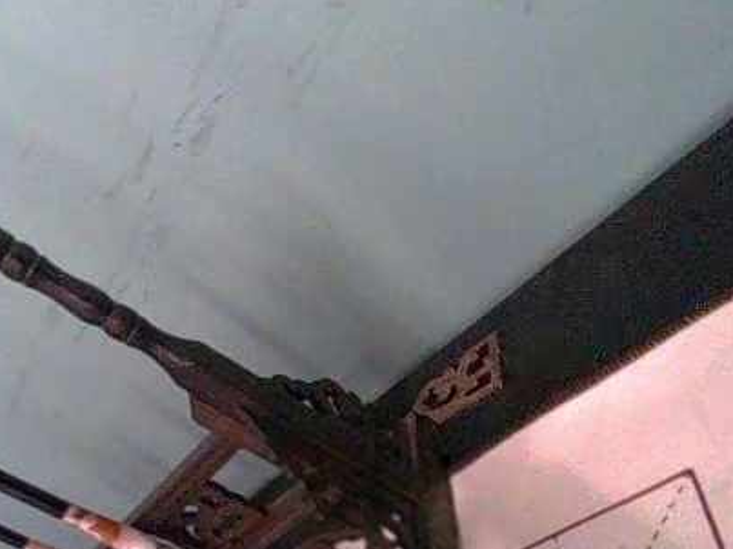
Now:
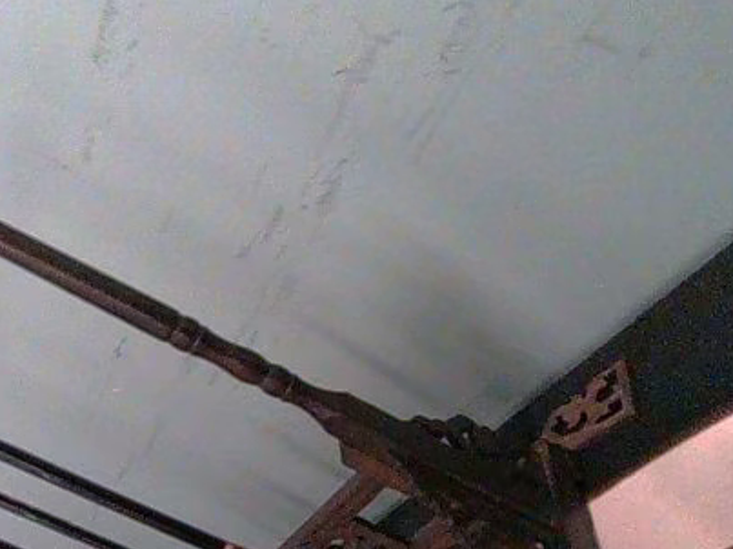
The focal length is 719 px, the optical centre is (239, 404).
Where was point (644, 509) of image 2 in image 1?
[503, 484]
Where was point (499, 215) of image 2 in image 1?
[380, 171]
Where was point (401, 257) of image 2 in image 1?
[278, 210]
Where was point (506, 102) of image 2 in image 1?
[390, 45]
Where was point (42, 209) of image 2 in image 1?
out of view
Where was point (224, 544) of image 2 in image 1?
[67, 506]
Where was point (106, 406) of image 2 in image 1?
out of view
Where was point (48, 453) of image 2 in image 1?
out of view
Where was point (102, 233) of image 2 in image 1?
out of view
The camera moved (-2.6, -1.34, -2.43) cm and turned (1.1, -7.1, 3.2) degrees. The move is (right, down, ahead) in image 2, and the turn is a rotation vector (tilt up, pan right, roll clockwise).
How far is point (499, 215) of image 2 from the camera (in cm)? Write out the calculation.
In image 1: (380, 171)
Lens distortion: small
With the camera's turn undone = (380, 171) rotated by (-1.1, 7.1, -3.2) degrees = (461, 169)
Disparity in y = 169 - 215 = -46 px
Pixels from centre = 169 - 404 = -235 px
Depth = (focal length · move down - pixels from centre · move ahead) / disparity = (719 · (-1.34) - (-235) · (-2.43)) / (-46) = (-963.46 - 571.05) / (-46) = -1534.51 / (-46) = 33.4 cm
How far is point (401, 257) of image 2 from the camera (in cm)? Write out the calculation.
In image 1: (278, 210)
Lens distortion: small
With the camera's turn undone = (278, 210) rotated by (-1.1, 7.1, -3.2) degrees = (357, 218)
Disparity in x = 357 - 401 = -44 px
Pixels from centre = 357 - 239 = 118 px
Depth = (focal length · move right - pixels from centre · move ahead) / disparity = (719 · (-2.6) - 118 · (-2.43)) / (-44) = (-1869.4 - (-286.74)) / (-44) = -1582.66 / (-44) = 36.0 cm
